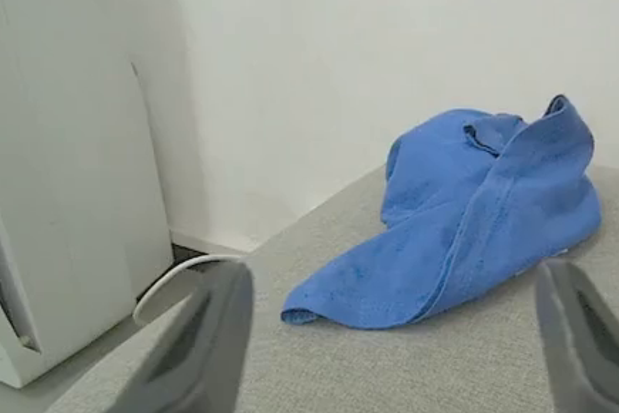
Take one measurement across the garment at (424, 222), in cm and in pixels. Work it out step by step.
Actual size ≈ 22.4 cm
Edges: (288, 296), (590, 134)
Apparent size = sqrt((590 - 288)^2 + (296 - 134)^2) = 343 px
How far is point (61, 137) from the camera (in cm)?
86.9
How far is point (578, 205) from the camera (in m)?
0.459
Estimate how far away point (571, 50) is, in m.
0.757
